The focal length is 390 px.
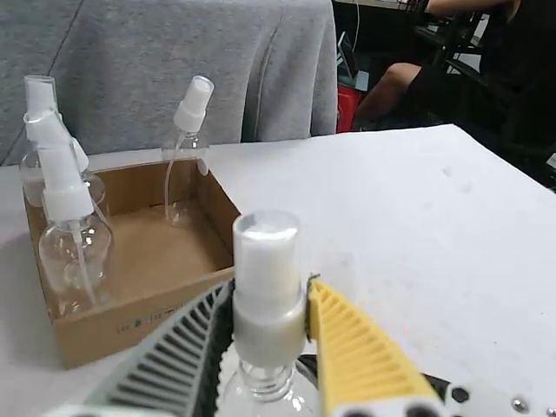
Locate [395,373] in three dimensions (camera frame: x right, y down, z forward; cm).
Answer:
(2.5, 3.5, 8.4)

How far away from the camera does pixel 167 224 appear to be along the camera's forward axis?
0.385 metres

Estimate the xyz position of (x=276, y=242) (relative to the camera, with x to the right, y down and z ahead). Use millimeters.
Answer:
(-1, 9, 103)

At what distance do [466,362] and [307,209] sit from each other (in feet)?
0.694

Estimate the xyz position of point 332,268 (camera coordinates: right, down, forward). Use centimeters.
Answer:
(5.2, 5.6, 38.0)

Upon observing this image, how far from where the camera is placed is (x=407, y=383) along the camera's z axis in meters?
0.082

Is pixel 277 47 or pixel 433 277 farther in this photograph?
pixel 277 47

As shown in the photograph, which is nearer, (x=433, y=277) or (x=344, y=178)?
(x=433, y=277)

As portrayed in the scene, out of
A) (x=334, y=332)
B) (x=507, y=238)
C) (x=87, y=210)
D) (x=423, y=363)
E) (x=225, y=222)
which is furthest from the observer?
(x=507, y=238)

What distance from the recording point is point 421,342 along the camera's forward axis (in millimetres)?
331

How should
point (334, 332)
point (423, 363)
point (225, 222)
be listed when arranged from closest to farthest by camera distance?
point (334, 332) → point (423, 363) → point (225, 222)

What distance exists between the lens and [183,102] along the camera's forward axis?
0.335 metres

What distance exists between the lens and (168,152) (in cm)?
38.1

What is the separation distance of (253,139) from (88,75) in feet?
0.766

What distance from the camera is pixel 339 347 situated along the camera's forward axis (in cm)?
9.4

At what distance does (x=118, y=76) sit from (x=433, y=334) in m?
0.398

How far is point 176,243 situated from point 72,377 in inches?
5.43

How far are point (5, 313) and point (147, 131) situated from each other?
255 mm

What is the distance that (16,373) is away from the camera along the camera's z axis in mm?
259

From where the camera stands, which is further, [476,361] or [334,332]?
[476,361]

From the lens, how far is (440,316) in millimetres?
356

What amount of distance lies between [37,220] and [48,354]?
103 mm

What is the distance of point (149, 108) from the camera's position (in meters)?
0.454
